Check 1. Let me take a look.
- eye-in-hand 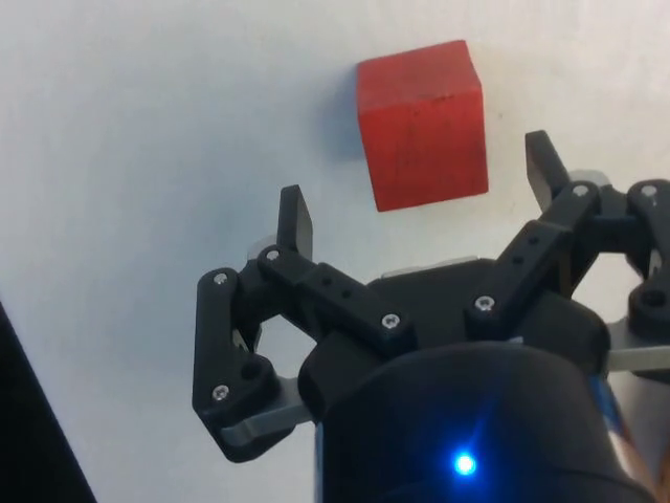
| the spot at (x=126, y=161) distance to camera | 326 mm |
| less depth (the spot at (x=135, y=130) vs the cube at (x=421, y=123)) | the cube at (x=421, y=123) |
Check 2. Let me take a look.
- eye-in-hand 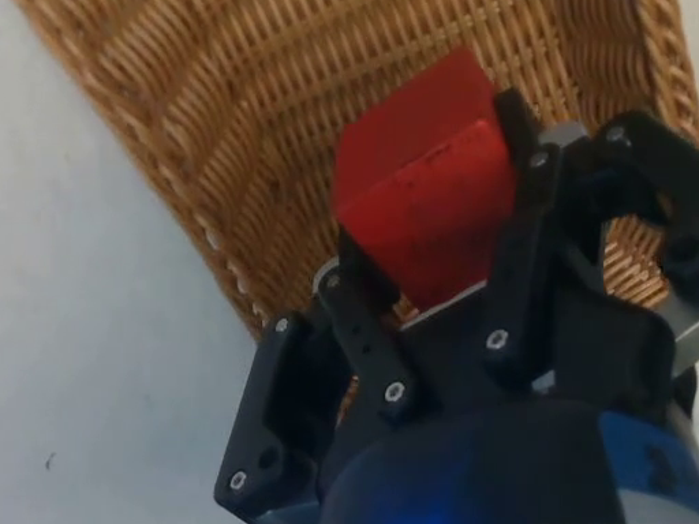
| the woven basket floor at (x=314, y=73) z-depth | 334 mm |
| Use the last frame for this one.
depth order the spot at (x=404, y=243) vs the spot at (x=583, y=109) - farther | the spot at (x=583, y=109) |
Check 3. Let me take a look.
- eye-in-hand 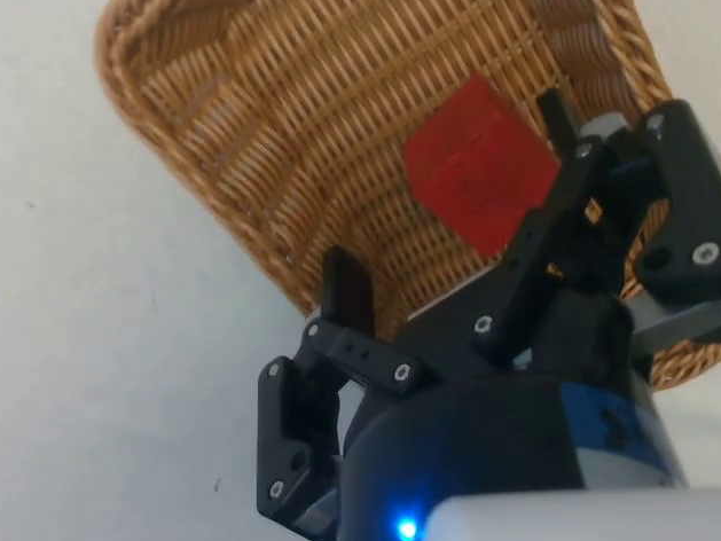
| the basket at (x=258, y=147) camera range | 332 mm |
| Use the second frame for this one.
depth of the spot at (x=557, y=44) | 340 mm |
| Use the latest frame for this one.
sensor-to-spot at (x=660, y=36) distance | 326 mm |
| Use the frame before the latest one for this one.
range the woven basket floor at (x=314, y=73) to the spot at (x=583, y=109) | 115 mm |
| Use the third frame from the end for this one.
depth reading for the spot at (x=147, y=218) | 347 mm |
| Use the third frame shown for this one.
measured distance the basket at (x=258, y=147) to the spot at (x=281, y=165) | 15 mm |
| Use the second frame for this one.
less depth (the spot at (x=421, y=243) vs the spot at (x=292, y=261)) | the spot at (x=421, y=243) |
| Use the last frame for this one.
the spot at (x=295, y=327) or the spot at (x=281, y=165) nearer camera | the spot at (x=281, y=165) |
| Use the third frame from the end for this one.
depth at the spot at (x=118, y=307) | 391 mm |
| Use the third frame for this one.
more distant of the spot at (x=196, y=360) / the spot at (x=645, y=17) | the spot at (x=196, y=360) |
